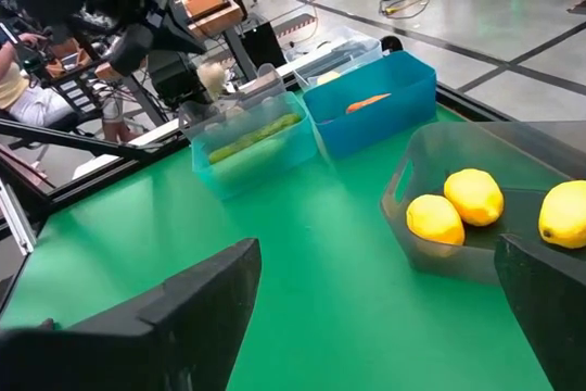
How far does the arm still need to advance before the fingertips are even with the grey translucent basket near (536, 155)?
257 millimeters

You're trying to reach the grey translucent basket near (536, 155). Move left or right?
right

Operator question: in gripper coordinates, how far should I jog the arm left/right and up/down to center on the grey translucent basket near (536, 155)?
right 191 millimeters, down 31 millimeters

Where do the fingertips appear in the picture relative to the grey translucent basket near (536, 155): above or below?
below

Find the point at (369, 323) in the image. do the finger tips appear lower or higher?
higher

